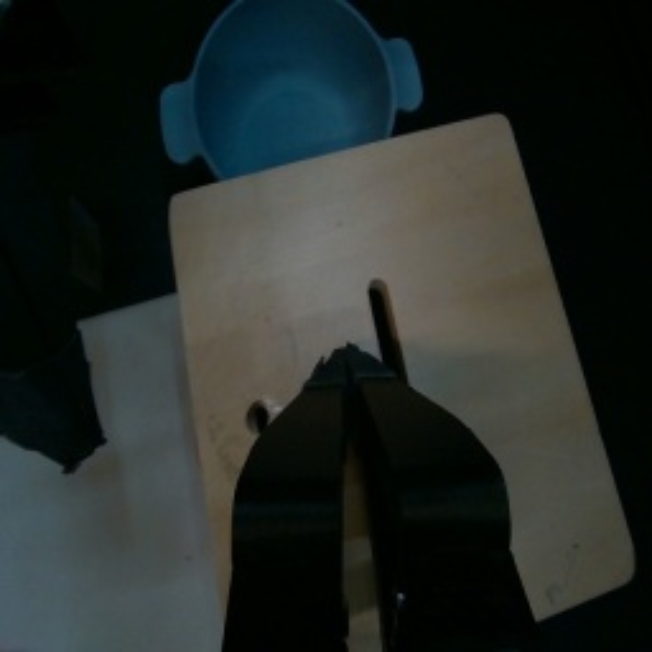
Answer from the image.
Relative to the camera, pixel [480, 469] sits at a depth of 0.074 m.
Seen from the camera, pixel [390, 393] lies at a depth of 0.101 m.
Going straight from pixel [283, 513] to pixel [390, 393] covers 0.040 m.
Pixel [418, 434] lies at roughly 0.084 m from the camera.
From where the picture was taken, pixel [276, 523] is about 0.071 m away.
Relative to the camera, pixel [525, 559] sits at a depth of 0.133 m.
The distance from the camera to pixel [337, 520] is 0.071 m.
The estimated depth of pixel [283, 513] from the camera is 0.071 m.
